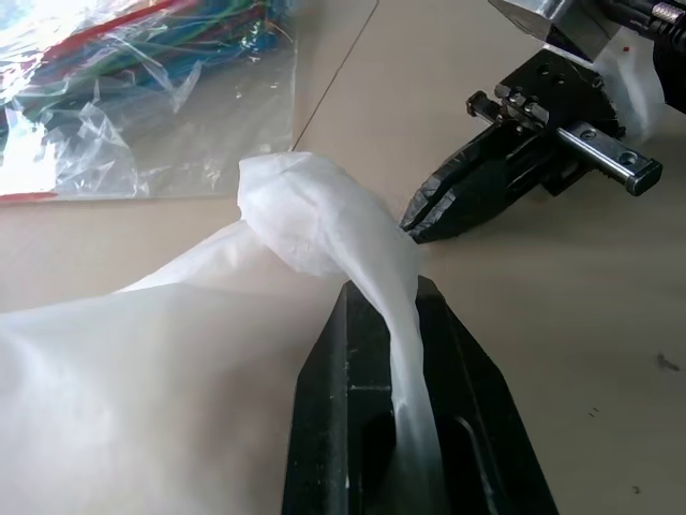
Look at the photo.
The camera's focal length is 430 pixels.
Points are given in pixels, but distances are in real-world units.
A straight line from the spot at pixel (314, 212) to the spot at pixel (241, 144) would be 19.8 cm long.
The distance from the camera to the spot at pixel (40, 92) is 25.8 cm.
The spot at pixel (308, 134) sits 27.0 cm from the camera.
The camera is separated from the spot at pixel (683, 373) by 17.0 cm.
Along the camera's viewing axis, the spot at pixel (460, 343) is 6.6 cm out.
